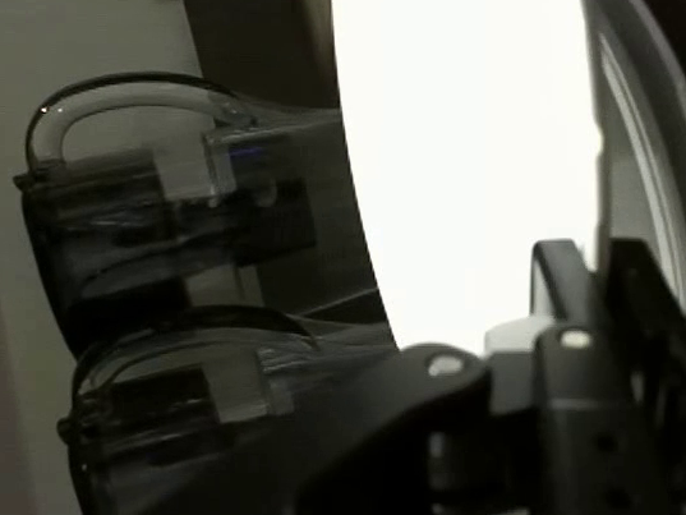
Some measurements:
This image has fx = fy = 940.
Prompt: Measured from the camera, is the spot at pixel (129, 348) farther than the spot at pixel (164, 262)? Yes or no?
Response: No.

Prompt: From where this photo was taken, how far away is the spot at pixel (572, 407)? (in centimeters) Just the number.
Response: 10.5

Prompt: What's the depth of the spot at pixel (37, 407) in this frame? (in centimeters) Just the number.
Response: 82.6

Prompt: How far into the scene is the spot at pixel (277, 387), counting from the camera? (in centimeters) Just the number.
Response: 67.8

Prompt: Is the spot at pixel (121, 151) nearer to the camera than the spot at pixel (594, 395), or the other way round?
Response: spot at pixel (594, 395)

